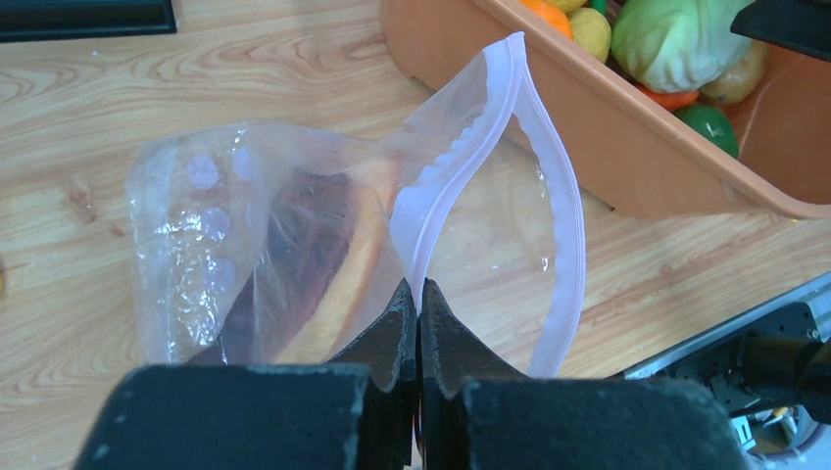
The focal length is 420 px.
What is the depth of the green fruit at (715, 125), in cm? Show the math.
Actual size ≈ 5.5 cm
Edges: (687, 105), (737, 141)
Size in pixels = √((737 − 687)² + (141 − 105)²) = 62 px
Distance = focal length × actual size / size in pixels = 420 × 5.5 / 62 = 37.3 cm
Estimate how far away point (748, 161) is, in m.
0.39
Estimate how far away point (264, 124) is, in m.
0.34
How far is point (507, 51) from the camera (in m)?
0.16
